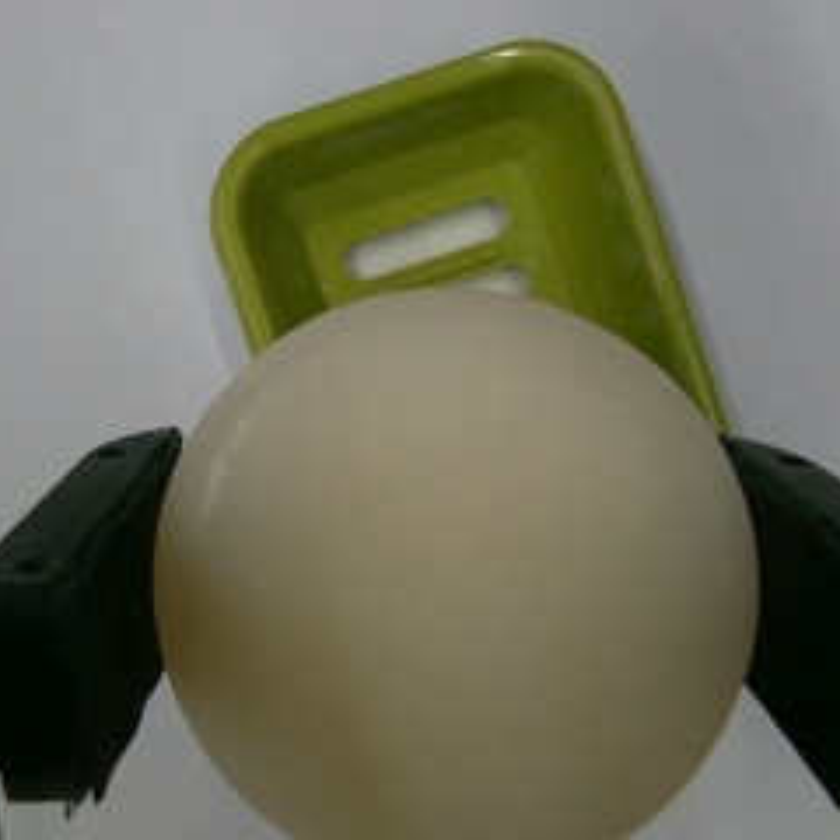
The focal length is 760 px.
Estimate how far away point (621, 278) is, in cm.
17.8
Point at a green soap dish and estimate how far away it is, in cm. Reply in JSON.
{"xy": [460, 180], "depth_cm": 19.3}
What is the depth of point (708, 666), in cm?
7.8
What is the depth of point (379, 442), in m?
0.08
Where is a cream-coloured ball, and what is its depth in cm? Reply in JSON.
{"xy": [453, 568], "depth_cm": 7.5}
